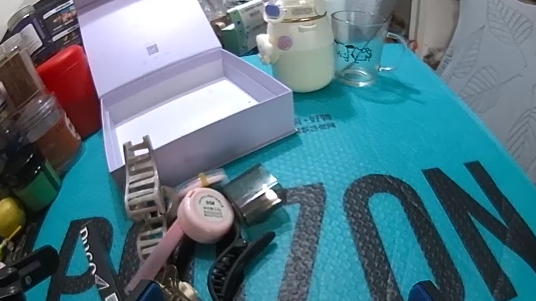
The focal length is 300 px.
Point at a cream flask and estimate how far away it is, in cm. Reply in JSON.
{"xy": [300, 34], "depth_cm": 35.2}
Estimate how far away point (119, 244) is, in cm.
27.0
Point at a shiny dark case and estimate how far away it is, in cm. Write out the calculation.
Location: (256, 193)
Edge pixels: (234, 208), (277, 180)
Apparent size = √((277 − 234)² + (208 − 180)²) = 51 px
Physical size ≈ 4.5 cm
Distance from the camera = focal length × physical size / apparent size = 300 × 4.5 / 51 = 26.5 cm
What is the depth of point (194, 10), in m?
0.443
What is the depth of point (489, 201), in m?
0.264
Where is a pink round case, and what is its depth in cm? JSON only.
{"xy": [206, 215], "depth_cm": 24.5}
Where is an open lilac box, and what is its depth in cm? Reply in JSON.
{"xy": [196, 107], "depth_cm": 42.8}
